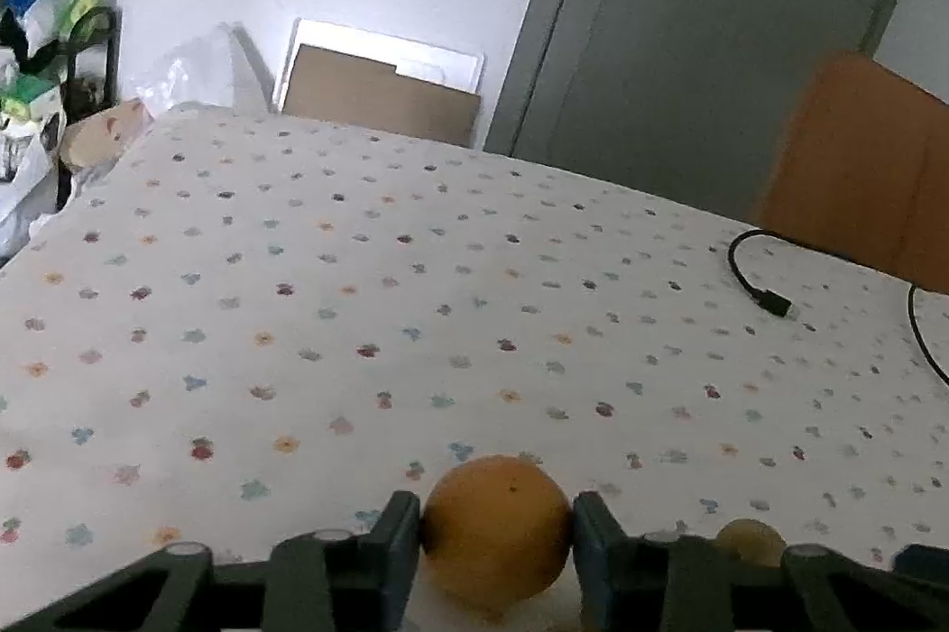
depth from camera for the tan round fruit located at x=494, y=521 Answer: around 5.6 inches
I'm curious how wide the tan round fruit located at x=494, y=521 is. Answer: around 1.4 inches
